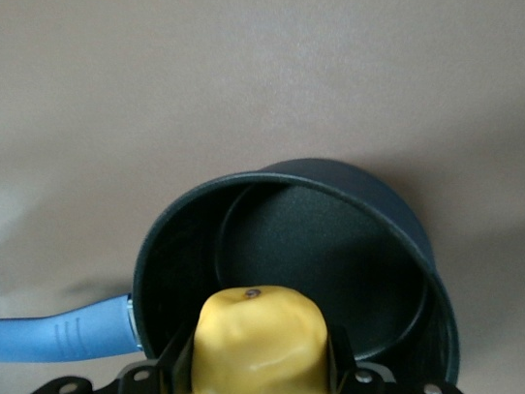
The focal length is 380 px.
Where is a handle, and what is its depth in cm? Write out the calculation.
Position in the image: (95, 330)
Edge pixels: (52, 316), (60, 361)
Span in pixels = √((60 − 52)² + (361 − 316)²) = 46 px
Real span ≈ 3.4 cm
Distance from the camera = focal length × real span / span in pixels = 380 × 3.4 / 46 = 28.1 cm
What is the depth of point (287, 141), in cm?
24.7
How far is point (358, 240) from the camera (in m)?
0.236
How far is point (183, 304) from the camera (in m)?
0.244
